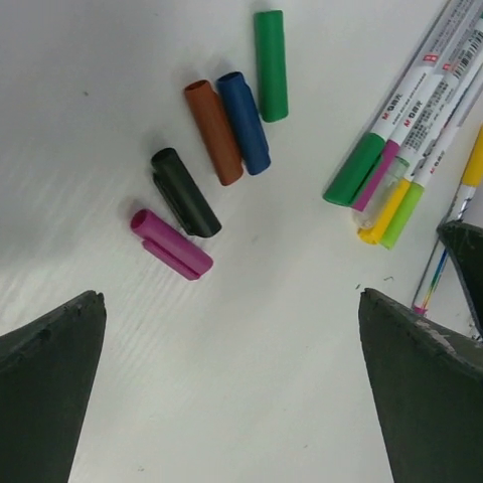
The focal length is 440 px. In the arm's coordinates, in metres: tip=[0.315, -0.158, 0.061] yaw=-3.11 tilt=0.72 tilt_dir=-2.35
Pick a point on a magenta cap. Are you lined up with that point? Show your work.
Magenta cap: pixel (168, 246)
Going straight down, the gripper lands at: (177, 253)
Gap right in the image ≈ -0.004 m
Gap up in the image ≈ 0.004 m
Image right, in the arm's axes = (cos(yaw), sin(yaw)) = (cos(-3.11), sin(-3.11)) = (-1.000, -0.032)
Image up, in the arm's axes = (-sin(yaw), cos(yaw)) = (0.032, -1.000)
Move = gap right × image right + gap up × image up = -0.004 × (-1.000, -0.032) + 0.004 × (0.032, -1.000) = (0.004, -0.004) m
Target = tip + move = (0.315, -0.158) + (0.004, -0.004) = (0.319, -0.162) m
Length of the move = √(0.004² + (-0.004)²) = 0.006 m
Lined up (within 0.02 m)? 0.006 < 0.02, so yes
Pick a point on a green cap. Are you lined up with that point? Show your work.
Green cap: pixel (415, 191)
Going straight down, the gripper lands at: (177, 253)
Gap right in the image ≈ 0.151 m
Gap up in the image ≈ 0.002 m
Image right, in the arm's axes = (cos(yaw), sin(yaw)) = (cos(-3.11), sin(-3.11)) = (-1.000, -0.032)
Image up, in the arm's axes = (-sin(yaw), cos(yaw)) = (0.032, -1.000)
Move = gap right × image right + gap up × image up = 0.151 × (-1.000, -0.032) + 0.002 × (0.032, -1.000) = (-0.151, -0.007) m
Target = tip + move = (0.315, -0.158) + (-0.151, -0.007) = (0.164, -0.165) m
Length of the move = √((-0.151)² + (-0.007)²) = 0.151 m
Lined up (within 0.02 m)? 0.151 ≥ 0.02, so no
